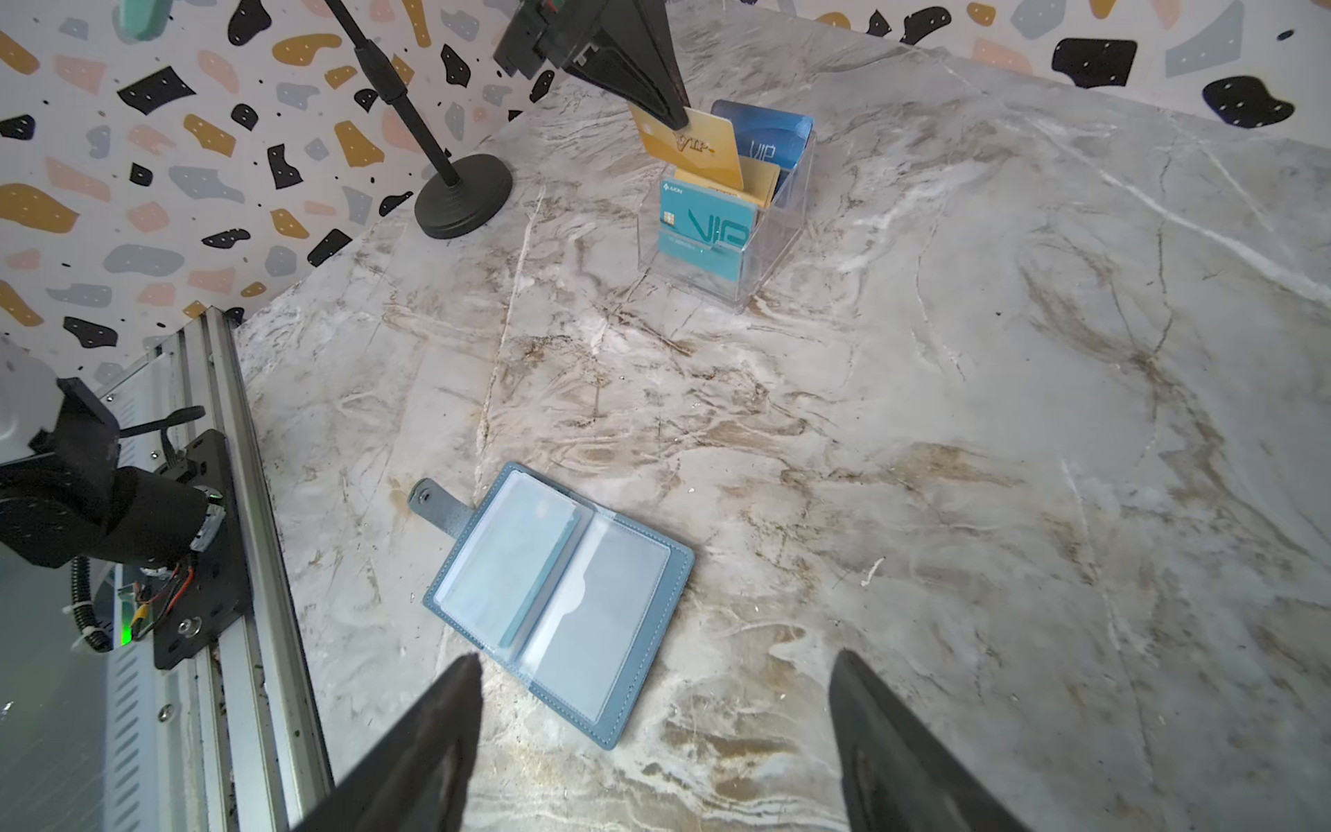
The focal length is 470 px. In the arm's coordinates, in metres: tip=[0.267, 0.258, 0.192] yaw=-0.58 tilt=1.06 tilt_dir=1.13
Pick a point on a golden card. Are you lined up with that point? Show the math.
Golden card: at (695, 148)
Going straight down, the gripper lands at: (737, 710)
Error right in the image ≈ 0.015 m (as if seen from straight overhead; perspective puts the point's pixel left of the landing spot)
Error up in the image ≈ 0.299 m
Image right, in the arm's axes = (cos(yaw), sin(yaw)) = (cos(-0.58), sin(-0.58)) = (0.836, -0.548)
Image up, in the arm's axes = (-sin(yaw), cos(yaw)) = (0.548, 0.836)
Move = error right × image right + error up × image up = 0.015 × (0.836, -0.548) + 0.299 × (0.548, 0.836) = (0.176, 0.242) m
Goal = tip + move = (0.267, 0.258) + (0.176, 0.242) = (0.443, 0.500) m
Length of the move = √(0.176² + 0.242²) = 0.299 m
Lined up (within 0.02 m)? 0.299 ≥ 0.02, so no
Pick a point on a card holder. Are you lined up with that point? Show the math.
Card holder: at (557, 584)
Going straight down, the gripper lands at: (737, 710)
Error right in the image ≈ -0.100 m
Error up in the image ≈ 0.063 m
Image right, in the arm's axes = (cos(yaw), sin(yaw)) = (cos(-0.58), sin(-0.58)) = (0.836, -0.548)
Image up, in the arm's axes = (-sin(yaw), cos(yaw)) = (0.548, 0.836)
Move = error right × image right + error up × image up = -0.100 × (0.836, -0.548) + 0.063 × (0.548, 0.836) = (-0.049, 0.107) m
Goal = tip + move = (0.267, 0.258) + (-0.049, 0.107) = (0.218, 0.365) m
Length of the move = √((-0.049)² + 0.107²) = 0.118 m
Lined up (within 0.02 m)? 0.118 ≥ 0.02, so no
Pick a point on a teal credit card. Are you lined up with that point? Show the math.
Teal credit card: at (709, 220)
Going straight down, the gripper lands at: (737, 710)
Error right in the image ≈ 0.016 m (as if seen from straight overhead; perspective puts the point's pixel left of the landing spot)
Error up in the image ≈ 0.289 m
Image right, in the arm's axes = (cos(yaw), sin(yaw)) = (cos(-0.58), sin(-0.58)) = (0.836, -0.548)
Image up, in the arm's axes = (-sin(yaw), cos(yaw)) = (0.548, 0.836)
Move = error right × image right + error up × image up = 0.016 × (0.836, -0.548) + 0.289 × (0.548, 0.836) = (0.172, 0.233) m
Goal = tip + move = (0.267, 0.258) + (0.172, 0.233) = (0.439, 0.491) m
Length of the move = √(0.172² + 0.233²) = 0.290 m
Lined up (within 0.02 m)? 0.290 ≥ 0.02, so no
